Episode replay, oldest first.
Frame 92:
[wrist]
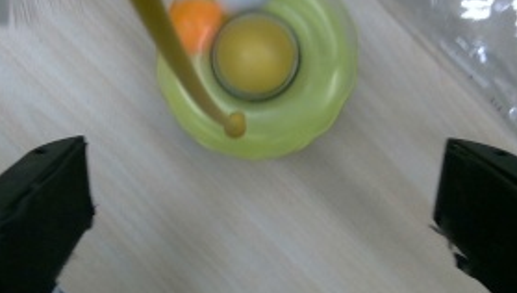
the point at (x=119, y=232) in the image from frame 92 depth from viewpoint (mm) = 226
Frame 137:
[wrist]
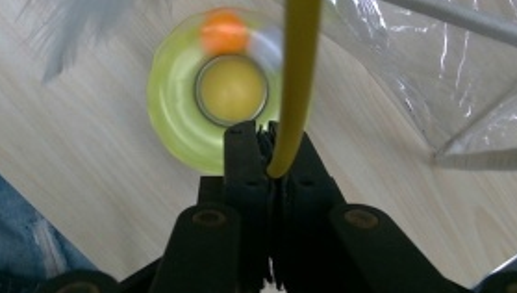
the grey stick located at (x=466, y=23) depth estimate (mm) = 284
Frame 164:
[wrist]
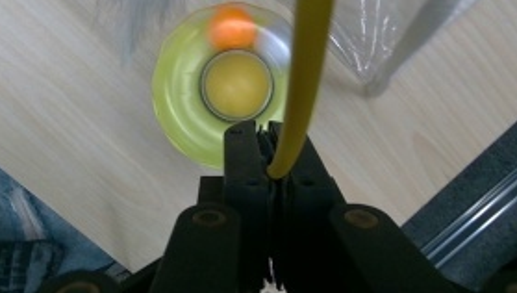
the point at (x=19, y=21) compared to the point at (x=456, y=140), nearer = point at (x=19, y=21)
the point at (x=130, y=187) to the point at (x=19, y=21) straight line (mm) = 149
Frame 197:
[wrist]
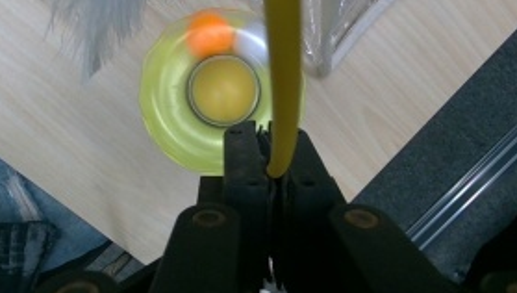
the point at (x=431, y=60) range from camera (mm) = 392
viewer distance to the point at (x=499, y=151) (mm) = 1206
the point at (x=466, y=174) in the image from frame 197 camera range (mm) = 1208
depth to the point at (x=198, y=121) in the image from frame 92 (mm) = 176
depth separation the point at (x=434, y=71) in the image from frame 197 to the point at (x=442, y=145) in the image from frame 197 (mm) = 773
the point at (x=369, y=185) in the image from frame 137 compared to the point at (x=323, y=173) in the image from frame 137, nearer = point at (x=323, y=173) in the image from frame 137
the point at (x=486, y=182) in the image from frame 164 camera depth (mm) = 1151
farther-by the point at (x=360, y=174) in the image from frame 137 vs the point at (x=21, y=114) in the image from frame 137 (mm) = 48
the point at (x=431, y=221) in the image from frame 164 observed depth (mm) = 1161
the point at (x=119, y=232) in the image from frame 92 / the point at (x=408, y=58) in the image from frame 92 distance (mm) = 190
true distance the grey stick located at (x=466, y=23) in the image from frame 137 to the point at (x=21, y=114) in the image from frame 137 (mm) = 309
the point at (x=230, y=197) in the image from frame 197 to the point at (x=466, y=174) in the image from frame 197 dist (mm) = 1276
